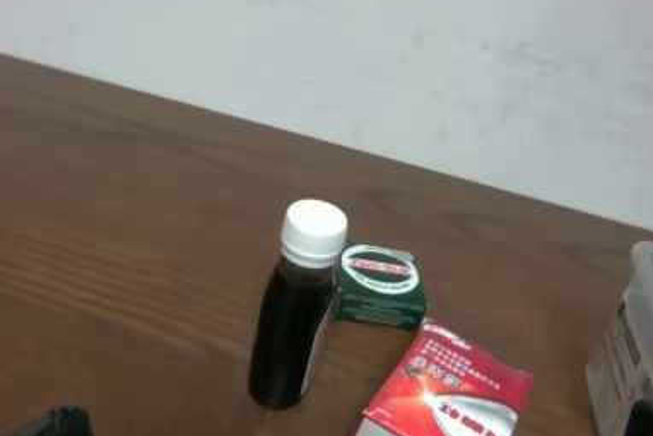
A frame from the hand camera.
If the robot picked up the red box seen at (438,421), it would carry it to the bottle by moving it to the left in the frame.
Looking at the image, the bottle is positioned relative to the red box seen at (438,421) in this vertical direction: up.
